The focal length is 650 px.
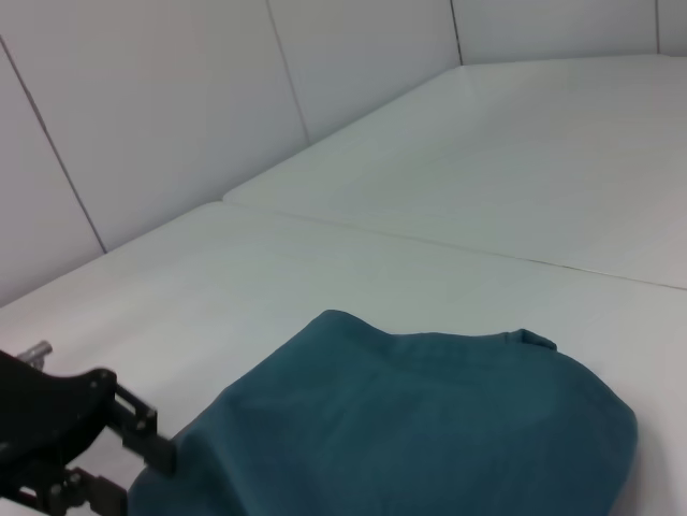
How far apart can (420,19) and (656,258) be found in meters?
0.825

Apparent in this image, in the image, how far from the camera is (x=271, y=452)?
0.440 metres

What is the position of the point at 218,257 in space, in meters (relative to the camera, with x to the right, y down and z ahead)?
(-0.160, -0.004, 0.791)

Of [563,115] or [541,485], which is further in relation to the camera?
[563,115]

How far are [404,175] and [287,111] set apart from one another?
1.018 ft

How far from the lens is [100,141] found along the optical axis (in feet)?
2.941

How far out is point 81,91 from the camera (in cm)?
86.7

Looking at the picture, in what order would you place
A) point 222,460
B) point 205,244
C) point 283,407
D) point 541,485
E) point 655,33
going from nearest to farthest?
point 541,485 < point 222,460 < point 283,407 < point 205,244 < point 655,33

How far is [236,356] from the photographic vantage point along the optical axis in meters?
0.575

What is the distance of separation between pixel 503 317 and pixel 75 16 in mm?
679

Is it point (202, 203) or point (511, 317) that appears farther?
point (202, 203)

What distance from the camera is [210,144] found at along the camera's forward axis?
100.2 cm

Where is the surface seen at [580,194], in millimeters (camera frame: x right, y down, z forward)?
(233, -68, 664)

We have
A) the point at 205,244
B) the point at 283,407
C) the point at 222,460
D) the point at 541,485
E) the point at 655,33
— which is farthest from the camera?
the point at 655,33

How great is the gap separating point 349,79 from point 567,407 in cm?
85.4

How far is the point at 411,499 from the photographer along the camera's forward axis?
1.236ft

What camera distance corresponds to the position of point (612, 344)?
0.448 m

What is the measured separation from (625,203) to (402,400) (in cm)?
31.5

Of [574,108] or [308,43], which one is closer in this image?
[574,108]

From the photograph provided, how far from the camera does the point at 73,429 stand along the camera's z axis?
1.252ft

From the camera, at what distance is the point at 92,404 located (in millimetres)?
395

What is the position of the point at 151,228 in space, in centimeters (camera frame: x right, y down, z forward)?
(-29.3, -4.8, 96.6)

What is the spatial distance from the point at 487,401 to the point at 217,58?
73.4cm
